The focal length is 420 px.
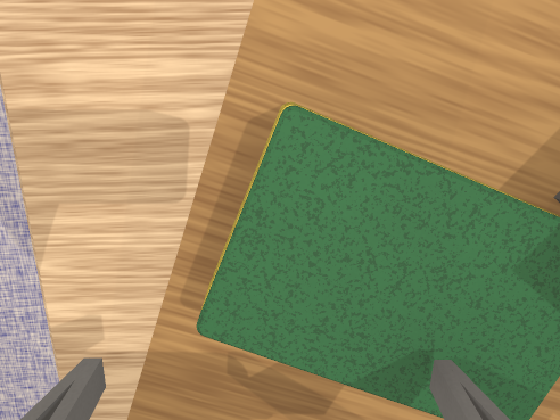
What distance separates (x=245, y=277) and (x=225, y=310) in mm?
11

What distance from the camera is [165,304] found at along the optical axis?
13.8cm

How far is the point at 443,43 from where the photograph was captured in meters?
0.116

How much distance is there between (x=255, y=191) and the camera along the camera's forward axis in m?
0.101

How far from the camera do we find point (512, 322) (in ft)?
0.371

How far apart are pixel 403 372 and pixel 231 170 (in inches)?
3.00

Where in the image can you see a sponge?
(404, 272)

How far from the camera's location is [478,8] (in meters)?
0.113

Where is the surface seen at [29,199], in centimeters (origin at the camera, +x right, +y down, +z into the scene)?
(-7.7, -0.3, 12.7)

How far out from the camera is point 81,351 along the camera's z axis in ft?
0.469

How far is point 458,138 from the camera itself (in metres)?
0.124

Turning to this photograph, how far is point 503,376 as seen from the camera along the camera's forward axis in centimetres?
11.8

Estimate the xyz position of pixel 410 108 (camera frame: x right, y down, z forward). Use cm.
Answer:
(3.8, -3.0, 12.1)

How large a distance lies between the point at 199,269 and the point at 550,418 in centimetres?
13.9

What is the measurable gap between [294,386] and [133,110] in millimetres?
107
